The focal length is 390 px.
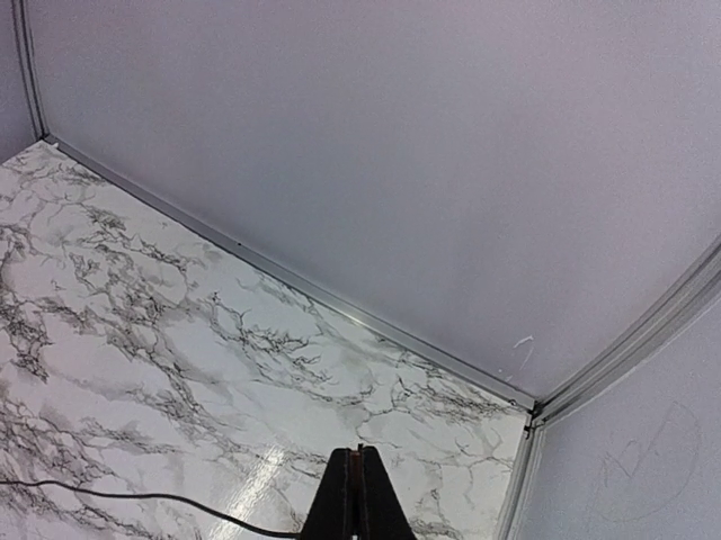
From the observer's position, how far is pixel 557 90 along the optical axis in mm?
278

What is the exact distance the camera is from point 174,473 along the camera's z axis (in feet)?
1.13

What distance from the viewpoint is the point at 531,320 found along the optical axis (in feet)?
1.43

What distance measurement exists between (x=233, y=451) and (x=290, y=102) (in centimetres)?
39.0

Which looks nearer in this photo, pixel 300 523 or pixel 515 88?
pixel 515 88

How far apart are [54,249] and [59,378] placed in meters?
0.23

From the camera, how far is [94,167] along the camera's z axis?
0.64 meters

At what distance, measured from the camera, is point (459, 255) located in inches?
16.97

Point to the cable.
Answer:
(169, 496)

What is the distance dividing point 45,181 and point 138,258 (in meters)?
0.33

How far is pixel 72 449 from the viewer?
324 mm

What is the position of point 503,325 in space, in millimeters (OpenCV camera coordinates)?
(191, 74, 462)

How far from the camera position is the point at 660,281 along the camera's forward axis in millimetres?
325

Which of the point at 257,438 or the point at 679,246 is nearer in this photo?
the point at 679,246

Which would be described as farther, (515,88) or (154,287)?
(154,287)

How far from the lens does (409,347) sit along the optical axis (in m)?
0.52

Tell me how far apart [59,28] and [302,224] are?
618 mm

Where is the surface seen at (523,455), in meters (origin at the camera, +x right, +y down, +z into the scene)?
(0.233, 0.254, 0.450)
